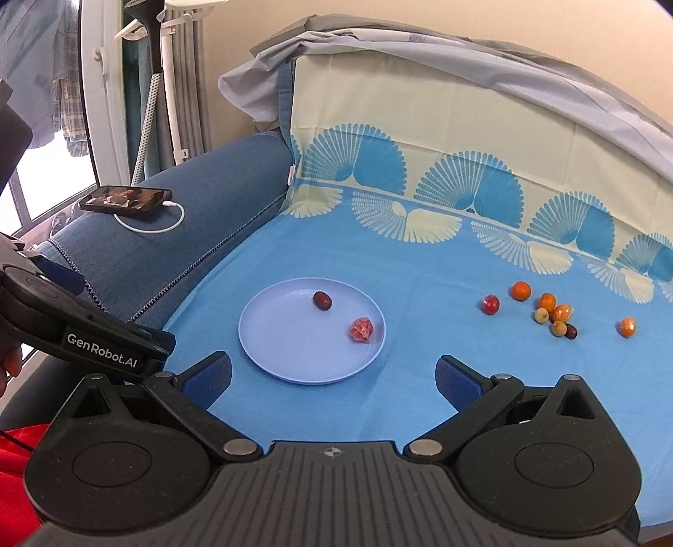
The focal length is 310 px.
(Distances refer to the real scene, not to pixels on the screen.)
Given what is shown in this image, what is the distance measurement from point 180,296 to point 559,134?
2.792 ft

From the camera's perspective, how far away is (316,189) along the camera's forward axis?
0.767 meters

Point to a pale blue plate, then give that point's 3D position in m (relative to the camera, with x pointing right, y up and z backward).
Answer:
(274, 345), at (-0.080, -0.084, -0.403)

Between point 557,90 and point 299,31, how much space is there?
2.140 ft

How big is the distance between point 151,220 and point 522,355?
0.577 m

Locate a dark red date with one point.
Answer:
[323, 300]

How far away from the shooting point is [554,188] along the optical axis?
23.34 inches

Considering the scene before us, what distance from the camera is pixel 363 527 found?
37 millimetres

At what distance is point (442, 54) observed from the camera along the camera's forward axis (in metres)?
0.530

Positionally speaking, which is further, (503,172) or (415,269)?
(503,172)

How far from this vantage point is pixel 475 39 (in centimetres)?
56.4

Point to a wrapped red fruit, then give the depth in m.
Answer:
[362, 329], 0.406 m

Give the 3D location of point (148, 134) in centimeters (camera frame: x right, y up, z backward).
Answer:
(-51.4, 40.7, -68.4)

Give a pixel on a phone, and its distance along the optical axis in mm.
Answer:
(126, 198), 392 mm

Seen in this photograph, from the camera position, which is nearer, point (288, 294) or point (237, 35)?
point (288, 294)

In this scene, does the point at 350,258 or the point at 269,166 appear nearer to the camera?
the point at 350,258

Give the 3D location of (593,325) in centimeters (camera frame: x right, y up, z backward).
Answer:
(48.1, -8.1, -43.4)

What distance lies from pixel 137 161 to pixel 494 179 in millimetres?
928

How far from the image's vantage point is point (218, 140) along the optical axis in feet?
3.451

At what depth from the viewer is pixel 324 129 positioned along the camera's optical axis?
27.82 inches

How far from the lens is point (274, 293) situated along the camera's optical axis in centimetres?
46.8
